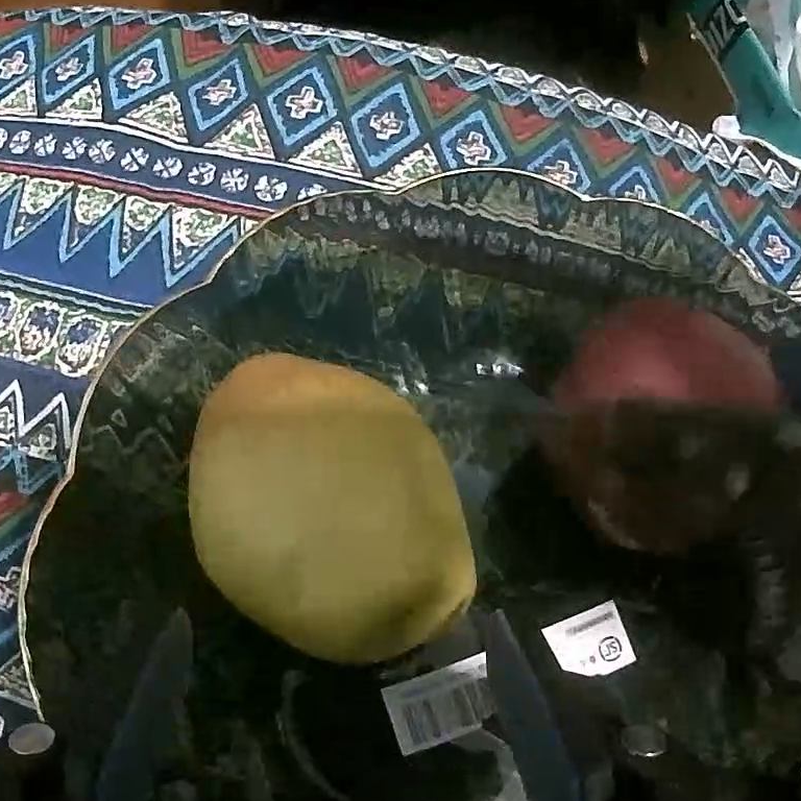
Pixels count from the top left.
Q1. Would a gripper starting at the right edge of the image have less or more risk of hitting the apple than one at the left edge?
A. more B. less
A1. A. more

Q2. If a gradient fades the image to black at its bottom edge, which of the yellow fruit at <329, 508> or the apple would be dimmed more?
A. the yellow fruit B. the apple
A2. A. the yellow fruit

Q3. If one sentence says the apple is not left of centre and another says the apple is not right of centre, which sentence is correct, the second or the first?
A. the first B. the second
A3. A. the first

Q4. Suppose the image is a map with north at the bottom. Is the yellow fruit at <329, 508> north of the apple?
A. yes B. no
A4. A. yes

